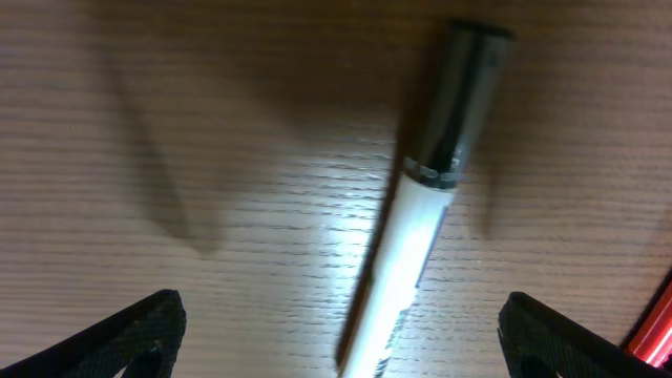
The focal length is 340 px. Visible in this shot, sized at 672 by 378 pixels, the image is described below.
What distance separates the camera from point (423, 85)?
0.089 metres

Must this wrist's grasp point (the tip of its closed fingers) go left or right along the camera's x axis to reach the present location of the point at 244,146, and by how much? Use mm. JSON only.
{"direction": "left", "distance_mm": 26}

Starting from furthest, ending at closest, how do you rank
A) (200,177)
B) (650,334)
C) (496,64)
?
(650,334) → (200,177) → (496,64)

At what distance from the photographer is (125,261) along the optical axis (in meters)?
0.113

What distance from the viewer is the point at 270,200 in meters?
0.103

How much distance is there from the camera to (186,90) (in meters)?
0.088

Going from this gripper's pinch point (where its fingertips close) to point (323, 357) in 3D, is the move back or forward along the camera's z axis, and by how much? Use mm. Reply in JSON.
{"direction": "forward", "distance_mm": 40}

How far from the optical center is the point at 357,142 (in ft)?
0.315

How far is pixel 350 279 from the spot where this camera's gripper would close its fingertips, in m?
0.022

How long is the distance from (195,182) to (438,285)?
0.287ft

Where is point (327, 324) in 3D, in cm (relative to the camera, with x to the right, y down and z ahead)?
(-0.4, 5.1, 12.7)

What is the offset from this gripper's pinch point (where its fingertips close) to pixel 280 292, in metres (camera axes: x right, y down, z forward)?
(-0.019, 0.002, 0.024)

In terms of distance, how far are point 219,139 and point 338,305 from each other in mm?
70

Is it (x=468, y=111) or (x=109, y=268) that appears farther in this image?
(x=109, y=268)

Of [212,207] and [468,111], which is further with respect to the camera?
[212,207]

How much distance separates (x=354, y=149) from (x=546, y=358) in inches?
2.67

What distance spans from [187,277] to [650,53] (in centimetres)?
15.0

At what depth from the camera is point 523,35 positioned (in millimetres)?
84

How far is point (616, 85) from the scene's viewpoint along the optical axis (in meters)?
0.090

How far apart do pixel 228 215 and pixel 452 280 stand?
79 mm

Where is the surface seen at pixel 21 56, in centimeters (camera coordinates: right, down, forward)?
(-7.9, -3.3, 8.4)

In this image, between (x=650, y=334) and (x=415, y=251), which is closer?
(x=415, y=251)

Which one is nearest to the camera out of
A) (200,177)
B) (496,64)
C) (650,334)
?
(496,64)

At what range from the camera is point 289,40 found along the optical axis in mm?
83

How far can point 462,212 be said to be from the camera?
10.7cm

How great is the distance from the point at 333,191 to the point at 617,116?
82mm

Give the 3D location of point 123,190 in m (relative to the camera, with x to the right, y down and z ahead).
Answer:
(-0.064, 0.000, 0.101)
